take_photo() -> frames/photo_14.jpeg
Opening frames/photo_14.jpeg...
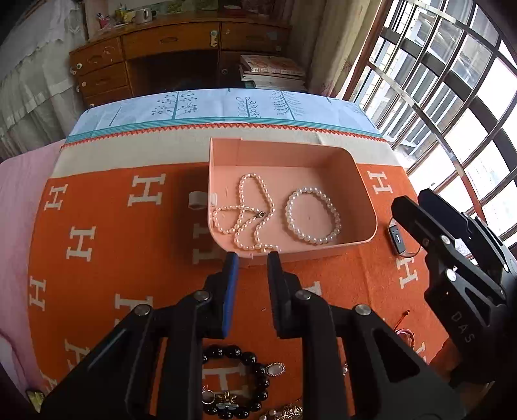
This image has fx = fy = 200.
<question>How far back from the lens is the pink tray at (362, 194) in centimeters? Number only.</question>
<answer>21.1</answer>
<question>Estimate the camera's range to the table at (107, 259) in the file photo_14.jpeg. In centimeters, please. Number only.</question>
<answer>17.2</answer>
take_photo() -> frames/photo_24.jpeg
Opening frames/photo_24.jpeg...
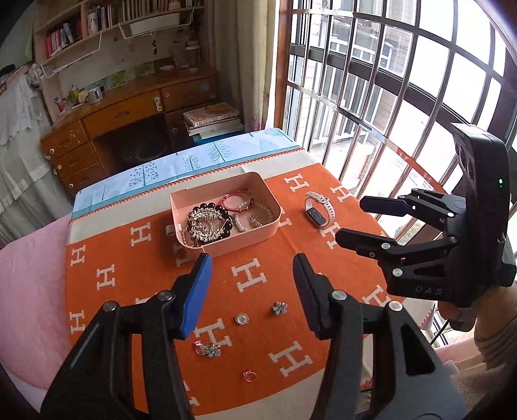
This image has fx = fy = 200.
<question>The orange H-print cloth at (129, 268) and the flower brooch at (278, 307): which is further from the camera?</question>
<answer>orange H-print cloth</answer>
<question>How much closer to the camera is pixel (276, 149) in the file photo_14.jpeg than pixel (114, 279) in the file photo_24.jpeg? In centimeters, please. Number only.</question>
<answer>4.4</answer>
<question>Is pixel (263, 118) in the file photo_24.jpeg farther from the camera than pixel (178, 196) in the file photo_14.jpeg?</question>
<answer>yes</answer>
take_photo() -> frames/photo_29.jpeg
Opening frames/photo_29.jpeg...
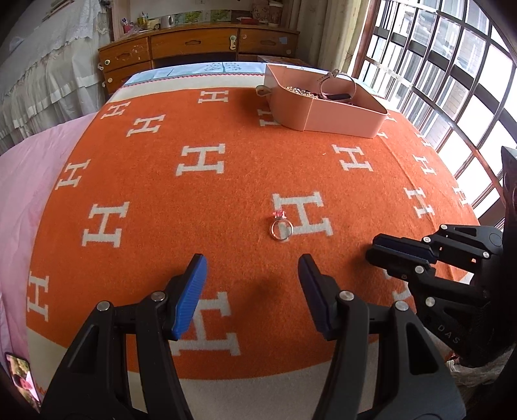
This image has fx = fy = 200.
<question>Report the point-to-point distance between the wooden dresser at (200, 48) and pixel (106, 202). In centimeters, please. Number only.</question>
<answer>111.3</answer>
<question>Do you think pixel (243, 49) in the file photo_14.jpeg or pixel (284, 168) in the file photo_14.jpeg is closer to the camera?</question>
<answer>pixel (284, 168) in the file photo_14.jpeg</answer>
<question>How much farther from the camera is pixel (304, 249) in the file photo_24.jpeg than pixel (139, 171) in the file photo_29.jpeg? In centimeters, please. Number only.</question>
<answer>15.4</answer>
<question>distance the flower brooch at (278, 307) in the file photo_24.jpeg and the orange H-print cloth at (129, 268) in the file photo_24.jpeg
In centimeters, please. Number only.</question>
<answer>26.5</answer>
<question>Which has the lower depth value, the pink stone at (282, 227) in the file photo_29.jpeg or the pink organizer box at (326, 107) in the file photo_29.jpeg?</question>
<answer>pink stone</answer>
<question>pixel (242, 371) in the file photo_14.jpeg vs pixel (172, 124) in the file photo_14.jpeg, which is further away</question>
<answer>pixel (172, 124) in the file photo_14.jpeg</answer>
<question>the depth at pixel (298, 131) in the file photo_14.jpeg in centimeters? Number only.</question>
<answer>30.8</answer>
